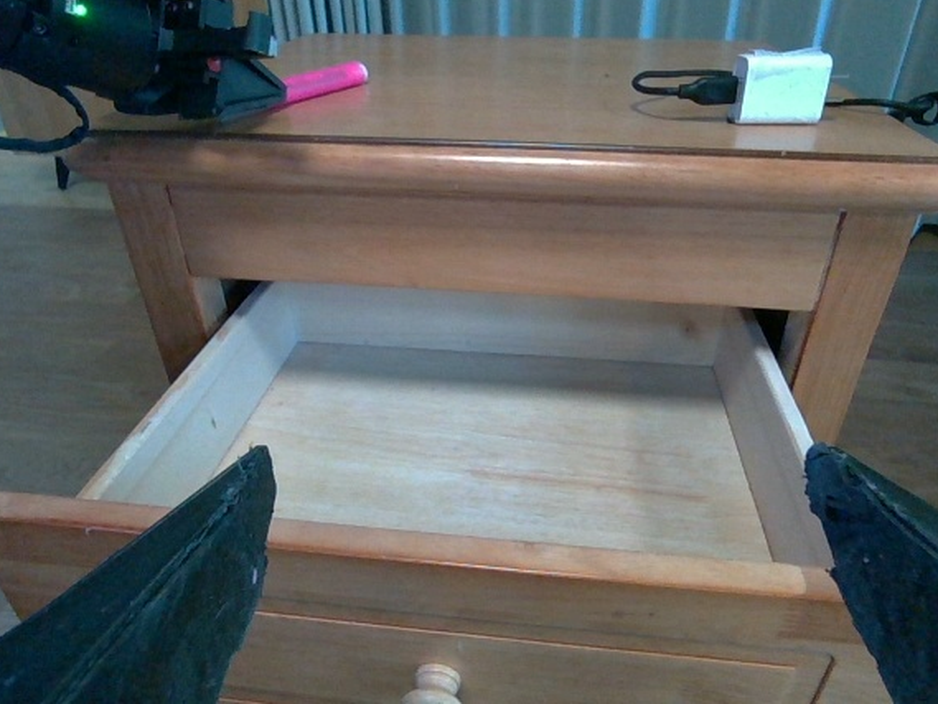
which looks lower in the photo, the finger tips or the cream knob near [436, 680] the cream knob near [436, 680]
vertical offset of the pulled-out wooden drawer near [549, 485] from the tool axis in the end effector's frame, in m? down 0.221 m
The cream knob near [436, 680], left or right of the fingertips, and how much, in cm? left 2.5 cm
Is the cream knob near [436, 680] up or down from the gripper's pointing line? down
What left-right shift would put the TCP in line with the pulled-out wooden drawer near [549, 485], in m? right 0.034 m
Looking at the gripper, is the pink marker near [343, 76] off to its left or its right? left
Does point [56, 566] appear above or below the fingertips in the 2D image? below
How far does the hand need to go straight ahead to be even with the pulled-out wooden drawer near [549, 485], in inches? roughly 8.6 in
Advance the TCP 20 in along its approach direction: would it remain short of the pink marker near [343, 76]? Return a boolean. false
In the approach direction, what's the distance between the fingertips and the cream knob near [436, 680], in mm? roughly 75 mm
